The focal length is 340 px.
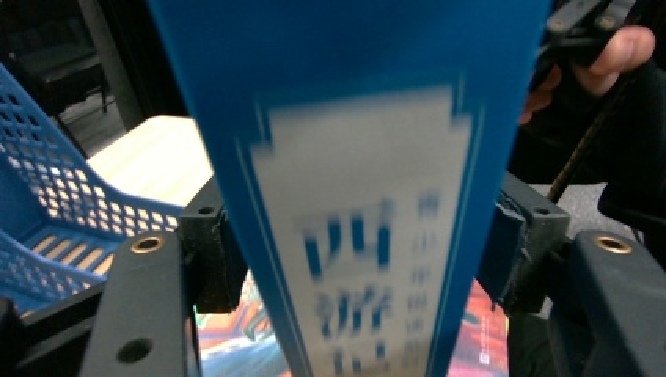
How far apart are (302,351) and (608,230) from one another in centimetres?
145.6

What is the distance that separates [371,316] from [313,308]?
0.015 meters

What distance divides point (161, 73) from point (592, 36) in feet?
5.085

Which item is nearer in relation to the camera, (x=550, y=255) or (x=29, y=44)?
(x=550, y=255)

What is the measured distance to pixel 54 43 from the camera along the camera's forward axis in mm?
1734

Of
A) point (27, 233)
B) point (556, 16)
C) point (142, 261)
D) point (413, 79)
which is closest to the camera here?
point (413, 79)

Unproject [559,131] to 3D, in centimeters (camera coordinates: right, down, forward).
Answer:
(17.5, -4.5, 26.2)

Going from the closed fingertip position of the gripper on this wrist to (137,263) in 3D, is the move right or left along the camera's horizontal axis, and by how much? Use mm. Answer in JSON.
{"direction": "left", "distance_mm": 45}

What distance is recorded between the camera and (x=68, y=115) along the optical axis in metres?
2.041

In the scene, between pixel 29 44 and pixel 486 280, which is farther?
pixel 29 44

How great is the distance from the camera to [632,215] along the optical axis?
370mm

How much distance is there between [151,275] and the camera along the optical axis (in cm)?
6.7

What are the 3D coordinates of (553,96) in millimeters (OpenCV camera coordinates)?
(153, -64, 235)

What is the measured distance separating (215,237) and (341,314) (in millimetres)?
35

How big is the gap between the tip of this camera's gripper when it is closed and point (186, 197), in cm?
40.1

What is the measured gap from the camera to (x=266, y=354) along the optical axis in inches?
8.58

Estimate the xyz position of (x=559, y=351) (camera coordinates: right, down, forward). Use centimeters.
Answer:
(4.7, 3.4, 7.0)

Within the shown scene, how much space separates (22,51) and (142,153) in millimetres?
1739

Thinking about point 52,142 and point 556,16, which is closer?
point 556,16

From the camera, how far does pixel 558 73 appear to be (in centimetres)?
21.4

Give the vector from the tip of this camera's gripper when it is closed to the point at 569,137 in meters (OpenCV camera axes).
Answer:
(0.180, -0.036, 0.156)

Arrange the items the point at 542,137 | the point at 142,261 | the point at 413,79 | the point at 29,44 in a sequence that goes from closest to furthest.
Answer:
the point at 413,79, the point at 142,261, the point at 542,137, the point at 29,44

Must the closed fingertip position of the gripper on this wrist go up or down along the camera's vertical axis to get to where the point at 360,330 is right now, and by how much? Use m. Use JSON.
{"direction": "down", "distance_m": 0.040}

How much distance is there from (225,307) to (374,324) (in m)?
0.038

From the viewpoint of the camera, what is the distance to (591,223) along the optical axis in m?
1.199

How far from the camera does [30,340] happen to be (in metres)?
0.066

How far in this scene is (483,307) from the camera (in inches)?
9.54
